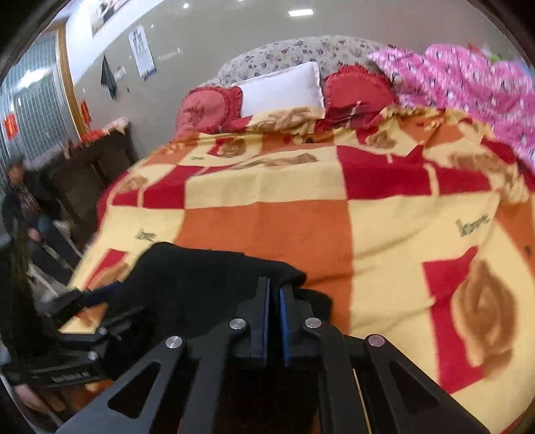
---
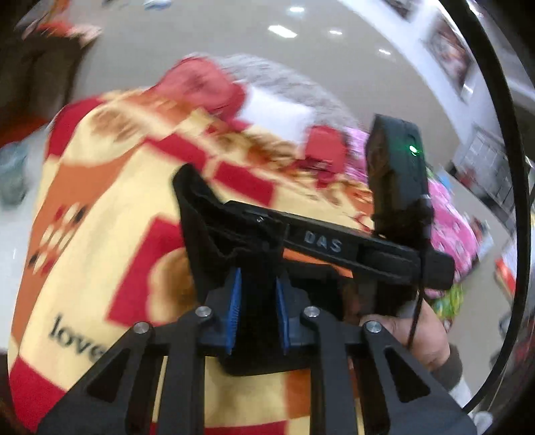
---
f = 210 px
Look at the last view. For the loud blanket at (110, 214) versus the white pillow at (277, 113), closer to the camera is the loud blanket.
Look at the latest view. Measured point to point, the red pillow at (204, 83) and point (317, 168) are 62.4 centimeters apart.
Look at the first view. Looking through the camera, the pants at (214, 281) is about 14.3 centimeters away.
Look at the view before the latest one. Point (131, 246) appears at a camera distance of 30.7 centimeters.
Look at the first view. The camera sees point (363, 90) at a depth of 59.5 centimeters.
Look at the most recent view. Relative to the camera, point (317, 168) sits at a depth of 88.3 centimeters.
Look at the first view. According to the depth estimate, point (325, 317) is 13.7 centimeters from the camera.
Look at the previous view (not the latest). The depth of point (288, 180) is 27.0 centimeters.
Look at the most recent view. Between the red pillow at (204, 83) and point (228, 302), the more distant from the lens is the red pillow at (204, 83).
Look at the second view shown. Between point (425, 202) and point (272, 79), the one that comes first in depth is point (425, 202).
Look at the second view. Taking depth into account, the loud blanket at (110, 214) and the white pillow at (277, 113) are 80.3 centimeters apart.
